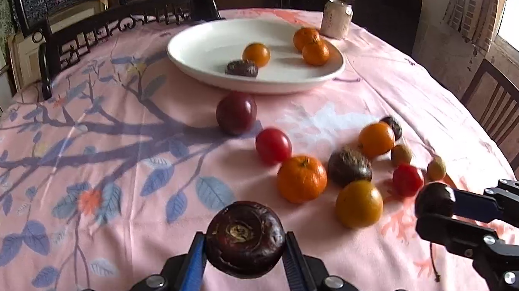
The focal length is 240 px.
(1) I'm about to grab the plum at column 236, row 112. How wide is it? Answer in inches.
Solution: It measures about 1.5 in.
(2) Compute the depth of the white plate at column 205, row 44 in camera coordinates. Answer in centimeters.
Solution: Depth: 34.4 cm.
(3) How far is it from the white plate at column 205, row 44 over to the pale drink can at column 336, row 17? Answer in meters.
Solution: Around 0.302 m, point to point.
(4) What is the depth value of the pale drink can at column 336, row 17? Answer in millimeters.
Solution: I'd say 404 mm.
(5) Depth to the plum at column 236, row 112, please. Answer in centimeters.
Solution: I'd say 20.7 cm.
